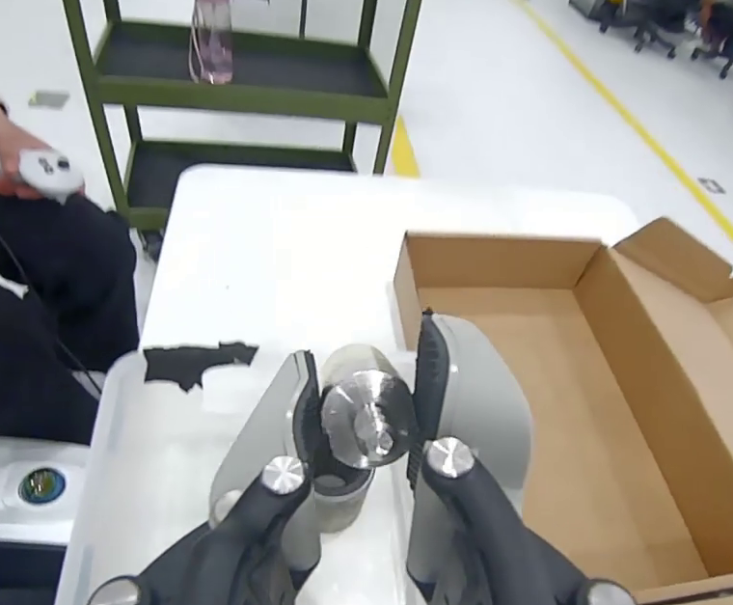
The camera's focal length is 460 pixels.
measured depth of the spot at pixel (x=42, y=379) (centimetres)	55.8
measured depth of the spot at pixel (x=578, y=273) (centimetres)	48.3
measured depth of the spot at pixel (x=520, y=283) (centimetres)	48.8
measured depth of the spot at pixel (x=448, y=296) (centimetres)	47.0
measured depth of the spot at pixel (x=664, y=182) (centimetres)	194.3
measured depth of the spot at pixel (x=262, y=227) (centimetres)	51.6
